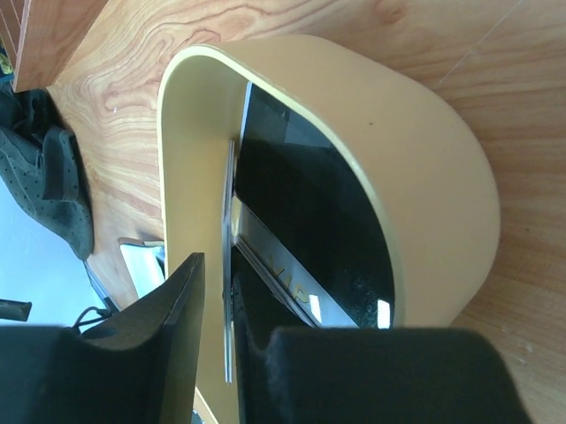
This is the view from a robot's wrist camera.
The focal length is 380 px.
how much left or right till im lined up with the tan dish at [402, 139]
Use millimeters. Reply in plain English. The left/right gap between the gripper fingers and the tan dish at [402, 139] measures 38 millimeters to the right.
